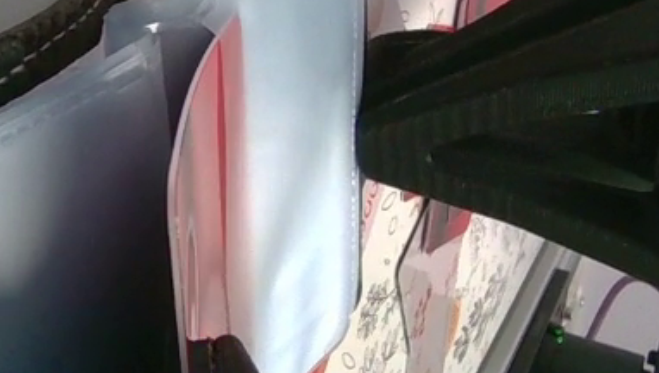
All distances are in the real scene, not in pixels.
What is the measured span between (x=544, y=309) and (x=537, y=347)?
3.4 centimetres

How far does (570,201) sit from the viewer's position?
0.166m

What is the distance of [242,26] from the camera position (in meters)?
0.112

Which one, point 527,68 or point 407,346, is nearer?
point 527,68

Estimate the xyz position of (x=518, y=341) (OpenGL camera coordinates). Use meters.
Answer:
(0.113, -0.094, -0.509)

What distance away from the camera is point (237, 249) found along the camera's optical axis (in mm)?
124

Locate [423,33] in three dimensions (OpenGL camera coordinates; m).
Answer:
(0.021, 0.036, -0.178)

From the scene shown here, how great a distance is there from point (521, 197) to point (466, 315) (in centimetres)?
21.3

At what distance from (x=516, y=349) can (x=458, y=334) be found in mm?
157

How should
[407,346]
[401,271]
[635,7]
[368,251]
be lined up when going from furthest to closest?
[407,346] > [401,271] > [368,251] > [635,7]

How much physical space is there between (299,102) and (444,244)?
0.171 metres

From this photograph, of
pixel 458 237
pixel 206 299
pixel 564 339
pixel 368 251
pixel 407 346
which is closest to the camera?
pixel 206 299

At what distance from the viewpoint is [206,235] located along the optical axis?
11.0cm

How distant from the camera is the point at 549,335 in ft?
1.783

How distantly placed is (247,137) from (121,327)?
3.8 centimetres

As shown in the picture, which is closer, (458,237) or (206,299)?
(206,299)

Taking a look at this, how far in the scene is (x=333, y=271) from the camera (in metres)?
0.162

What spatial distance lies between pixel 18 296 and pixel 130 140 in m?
0.024

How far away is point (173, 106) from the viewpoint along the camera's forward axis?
0.324 ft

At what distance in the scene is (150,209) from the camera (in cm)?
9.9

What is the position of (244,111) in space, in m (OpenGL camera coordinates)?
(-0.014, 0.012, -0.117)

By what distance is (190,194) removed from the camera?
0.334 ft

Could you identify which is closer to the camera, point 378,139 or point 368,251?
point 378,139
